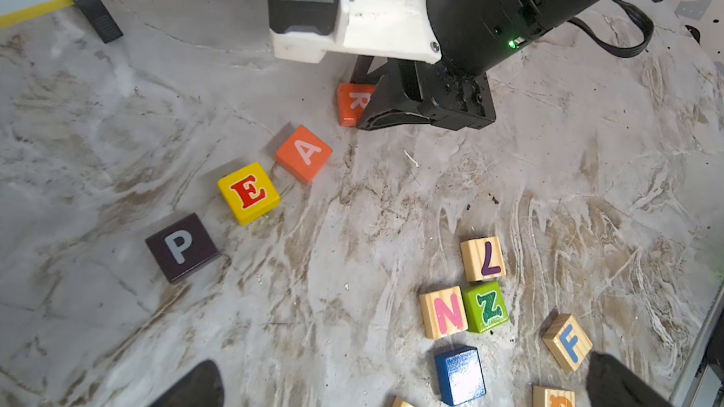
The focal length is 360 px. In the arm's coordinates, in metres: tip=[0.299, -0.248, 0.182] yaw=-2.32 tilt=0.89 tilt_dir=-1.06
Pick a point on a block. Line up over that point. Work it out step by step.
Block: pixel (303, 153)
Spot straight below the gripper: (319, 342)
Offset right in the image: about -0.023 m
Offset up in the image: about 0.119 m
Image right, in the arm's axes = (cos(yaw), sin(yaw)) = (cos(-2.32), sin(-2.32)) = (-0.681, -0.732)
Image up, in the arm's axes = (-sin(yaw), cos(yaw)) = (0.732, -0.681)
Move = offset right * image right + offset up * image up = -0.023 * (-0.681, -0.732) + 0.119 * (0.732, -0.681) = (0.103, -0.064) m
New position = tip + move = (0.299, -0.248) + (0.103, -0.064) = (0.402, -0.312) m
Length of the move = sqrt(0.103^2 + (-0.064)^2) = 0.121 m
Already lined up (within 0.02 m)? 0.121 >= 0.02, so no
